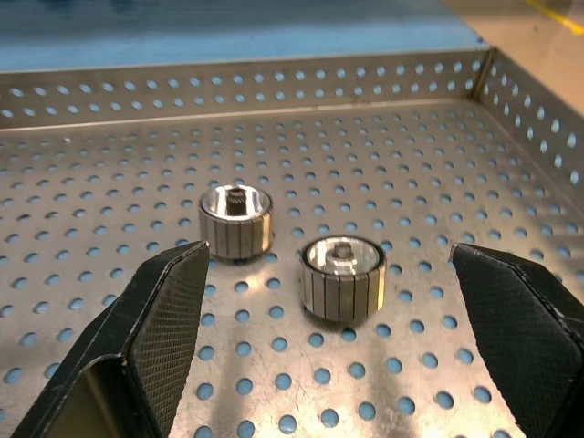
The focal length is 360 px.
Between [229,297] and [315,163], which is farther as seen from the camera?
[315,163]

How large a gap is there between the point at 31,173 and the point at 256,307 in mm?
181

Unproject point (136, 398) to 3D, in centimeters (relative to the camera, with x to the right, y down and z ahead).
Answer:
(-2.5, 3.0, 6.0)

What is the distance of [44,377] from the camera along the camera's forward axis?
146mm

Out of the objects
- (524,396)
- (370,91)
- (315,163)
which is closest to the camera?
(524,396)

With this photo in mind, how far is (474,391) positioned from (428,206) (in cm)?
10.5

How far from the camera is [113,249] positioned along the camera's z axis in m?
0.19

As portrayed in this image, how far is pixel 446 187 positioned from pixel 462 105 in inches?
4.38

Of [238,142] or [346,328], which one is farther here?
[238,142]

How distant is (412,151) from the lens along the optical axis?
0.816 feet

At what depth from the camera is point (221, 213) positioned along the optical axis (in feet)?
0.59

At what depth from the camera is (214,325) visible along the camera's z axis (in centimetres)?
16.0

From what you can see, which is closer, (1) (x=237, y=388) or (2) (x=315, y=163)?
(1) (x=237, y=388)

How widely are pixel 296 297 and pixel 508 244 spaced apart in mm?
121

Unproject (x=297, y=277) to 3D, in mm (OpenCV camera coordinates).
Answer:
(7, 28, 176)

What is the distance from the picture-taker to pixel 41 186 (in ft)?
0.73

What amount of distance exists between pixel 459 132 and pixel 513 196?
6.9 cm

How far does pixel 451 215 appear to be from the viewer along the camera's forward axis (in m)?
0.21

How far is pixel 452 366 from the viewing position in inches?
5.78

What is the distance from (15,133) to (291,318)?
254 mm

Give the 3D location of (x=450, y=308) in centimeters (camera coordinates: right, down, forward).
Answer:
(7.7, 4.1, 16.5)

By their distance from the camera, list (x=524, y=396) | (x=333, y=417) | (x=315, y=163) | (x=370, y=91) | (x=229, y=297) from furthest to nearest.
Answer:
(x=370, y=91)
(x=315, y=163)
(x=229, y=297)
(x=333, y=417)
(x=524, y=396)

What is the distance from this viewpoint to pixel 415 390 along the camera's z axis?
5.54 inches
